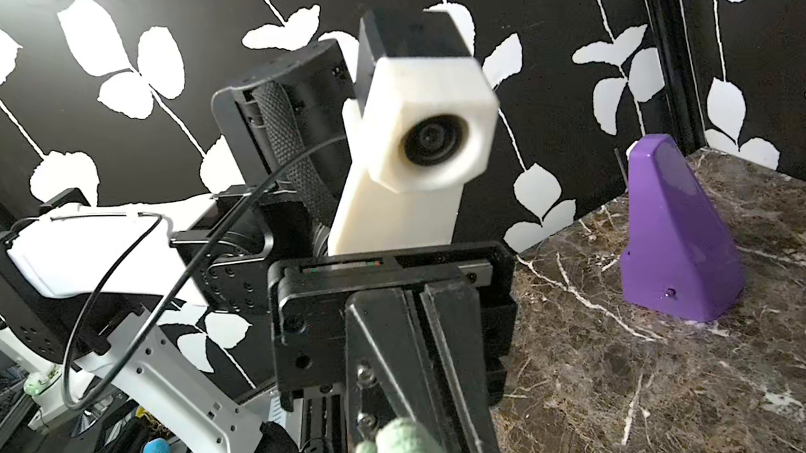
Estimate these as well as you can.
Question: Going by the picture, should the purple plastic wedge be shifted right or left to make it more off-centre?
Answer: right

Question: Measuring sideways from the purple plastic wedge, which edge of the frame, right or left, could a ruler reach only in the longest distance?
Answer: left

